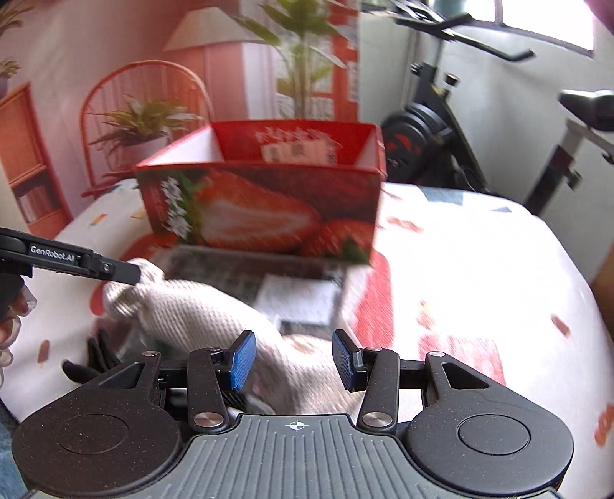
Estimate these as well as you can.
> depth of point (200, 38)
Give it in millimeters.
580mm
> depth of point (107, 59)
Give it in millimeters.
507mm
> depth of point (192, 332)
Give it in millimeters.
203mm
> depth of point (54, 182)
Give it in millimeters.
644mm
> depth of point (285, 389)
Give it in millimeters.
177mm
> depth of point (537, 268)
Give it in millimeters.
319mm
